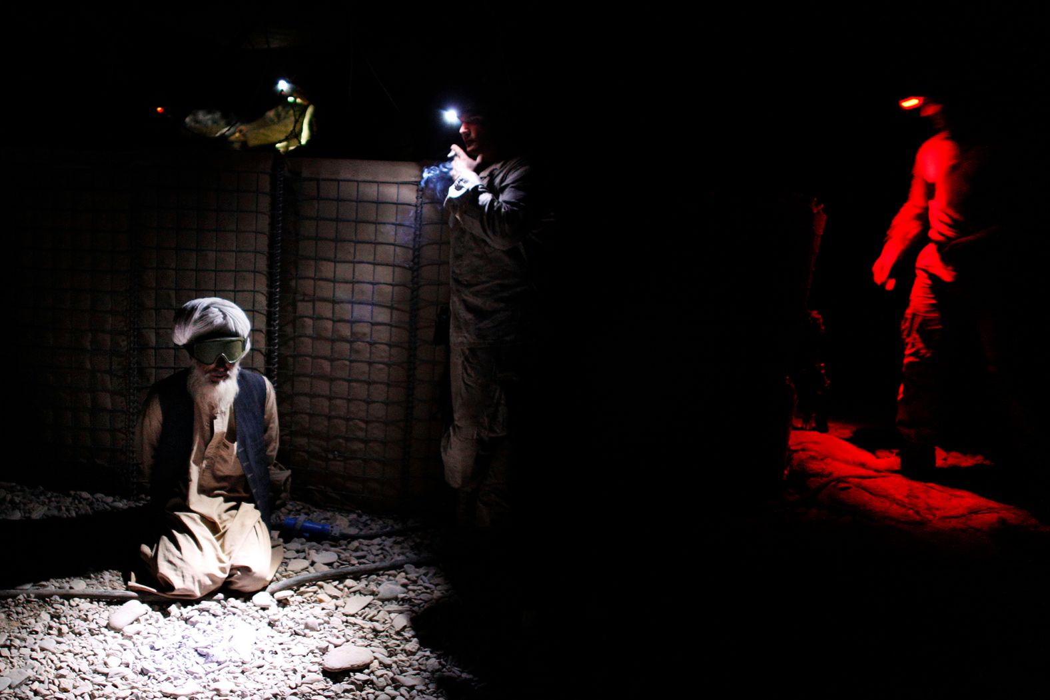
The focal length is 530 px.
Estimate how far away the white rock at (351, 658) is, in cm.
248.4
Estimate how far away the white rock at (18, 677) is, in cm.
230.1
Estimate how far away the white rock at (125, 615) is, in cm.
268.4
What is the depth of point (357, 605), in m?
2.941
